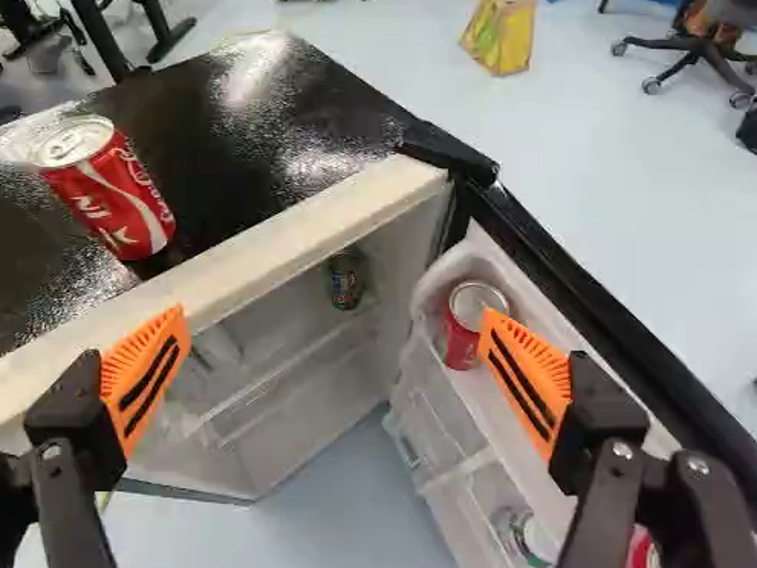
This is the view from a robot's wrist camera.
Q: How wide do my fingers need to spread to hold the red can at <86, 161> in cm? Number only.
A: 5.8
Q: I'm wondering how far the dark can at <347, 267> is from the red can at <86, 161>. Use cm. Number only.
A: 43.9
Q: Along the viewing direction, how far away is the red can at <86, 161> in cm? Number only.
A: 23.3
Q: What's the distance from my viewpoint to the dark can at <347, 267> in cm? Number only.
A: 62.0
